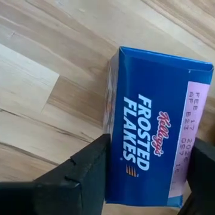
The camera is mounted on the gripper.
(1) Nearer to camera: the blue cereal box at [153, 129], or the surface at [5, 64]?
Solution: Between the blue cereal box at [153, 129] and the surface at [5, 64], the one that comes first in depth is the blue cereal box at [153, 129].
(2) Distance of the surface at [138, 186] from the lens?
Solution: The surface at [138, 186] sits 8.8 centimetres from the camera.
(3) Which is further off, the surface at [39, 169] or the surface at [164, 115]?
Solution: Of the surface at [39, 169] and the surface at [164, 115], the one with the larger depth is the surface at [39, 169].
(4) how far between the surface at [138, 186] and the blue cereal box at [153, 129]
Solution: Taking depth into account, the surface at [138, 186] and the blue cereal box at [153, 129] are 2.8 centimetres apart.
